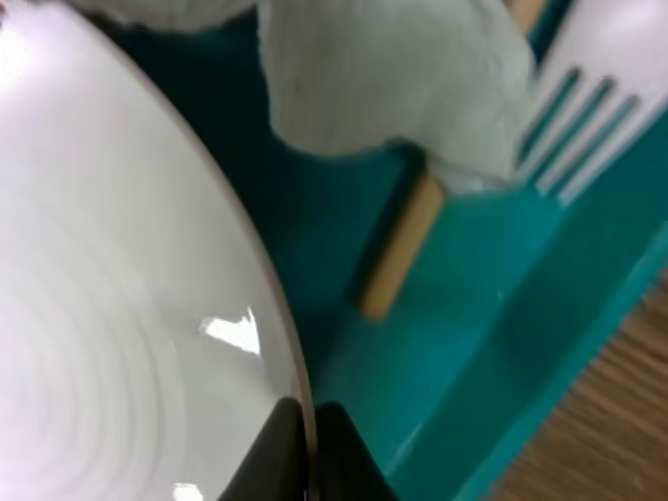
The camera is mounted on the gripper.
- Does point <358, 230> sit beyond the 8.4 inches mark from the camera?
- No
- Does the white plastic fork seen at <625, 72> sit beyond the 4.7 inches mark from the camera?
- No
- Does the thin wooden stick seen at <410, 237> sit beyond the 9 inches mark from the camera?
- No
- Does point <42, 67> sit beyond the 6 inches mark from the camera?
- No
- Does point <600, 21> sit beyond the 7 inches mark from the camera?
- No
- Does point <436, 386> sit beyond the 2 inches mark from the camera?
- Yes
